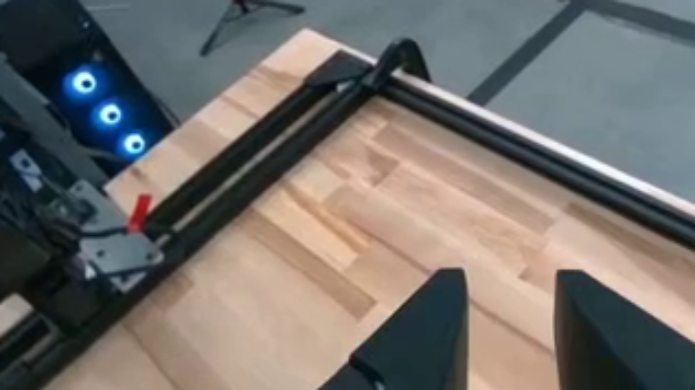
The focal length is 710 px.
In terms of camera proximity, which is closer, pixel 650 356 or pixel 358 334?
pixel 650 356

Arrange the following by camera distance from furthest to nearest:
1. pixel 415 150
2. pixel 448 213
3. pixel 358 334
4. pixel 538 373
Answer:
pixel 415 150 → pixel 448 213 → pixel 358 334 → pixel 538 373

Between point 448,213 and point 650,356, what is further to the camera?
point 448,213

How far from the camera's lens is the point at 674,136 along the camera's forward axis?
1709 millimetres

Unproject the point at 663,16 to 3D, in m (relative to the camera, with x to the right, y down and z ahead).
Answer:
(0.941, -0.534, 2.004)

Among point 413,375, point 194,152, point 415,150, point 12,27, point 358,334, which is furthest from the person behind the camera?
point 12,27

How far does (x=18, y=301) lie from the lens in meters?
0.784

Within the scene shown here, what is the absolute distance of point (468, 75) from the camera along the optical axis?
2146mm

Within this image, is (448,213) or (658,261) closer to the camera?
(658,261)

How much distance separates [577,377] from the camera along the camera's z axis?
8.9 cm

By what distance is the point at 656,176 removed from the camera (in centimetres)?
165.7

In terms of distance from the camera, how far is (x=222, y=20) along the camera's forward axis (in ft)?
9.175

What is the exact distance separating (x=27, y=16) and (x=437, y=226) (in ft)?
5.953

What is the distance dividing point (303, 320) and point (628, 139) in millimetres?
1383

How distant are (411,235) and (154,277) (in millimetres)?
254

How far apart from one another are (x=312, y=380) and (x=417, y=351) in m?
0.538

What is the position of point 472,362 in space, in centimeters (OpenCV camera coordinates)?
(9.9, 13.1, 55.1)

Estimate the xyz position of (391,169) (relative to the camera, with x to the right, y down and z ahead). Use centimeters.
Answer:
(4.7, -2.6, 72.3)

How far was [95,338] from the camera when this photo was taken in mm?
711

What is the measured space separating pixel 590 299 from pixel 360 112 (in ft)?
2.348

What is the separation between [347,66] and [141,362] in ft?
1.238

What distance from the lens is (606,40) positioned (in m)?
2.023

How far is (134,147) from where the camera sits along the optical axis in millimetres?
2213
